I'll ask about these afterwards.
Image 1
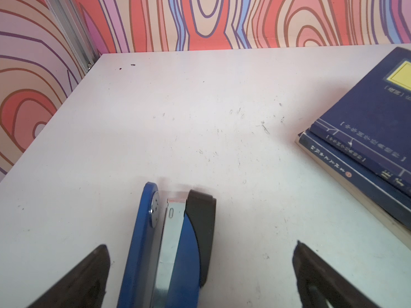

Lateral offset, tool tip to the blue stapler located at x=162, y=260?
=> Left 0.026 meters.
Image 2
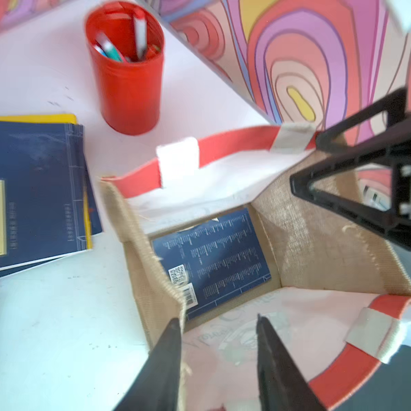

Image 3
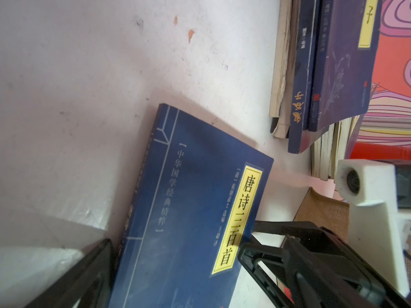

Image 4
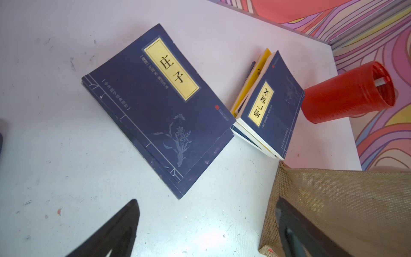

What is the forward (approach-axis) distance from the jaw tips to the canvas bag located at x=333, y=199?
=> 0.103 meters.
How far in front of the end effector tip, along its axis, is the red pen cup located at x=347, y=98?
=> 0.270 meters.
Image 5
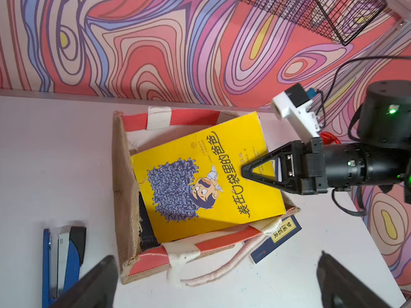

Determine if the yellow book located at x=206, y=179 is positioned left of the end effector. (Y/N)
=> Y.
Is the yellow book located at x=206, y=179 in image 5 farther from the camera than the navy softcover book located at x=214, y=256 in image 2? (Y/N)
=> N.
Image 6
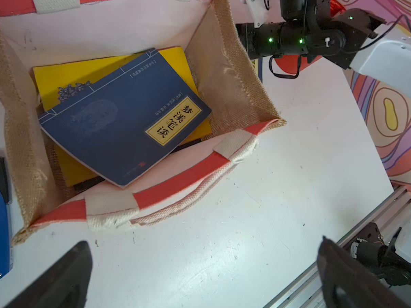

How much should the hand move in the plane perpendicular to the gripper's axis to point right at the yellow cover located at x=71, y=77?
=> Left 0.171 meters and up 0.005 meters.
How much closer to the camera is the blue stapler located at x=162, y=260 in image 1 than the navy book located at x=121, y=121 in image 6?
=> 0.157 meters.
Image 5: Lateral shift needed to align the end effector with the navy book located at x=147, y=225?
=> Left 0.115 meters.
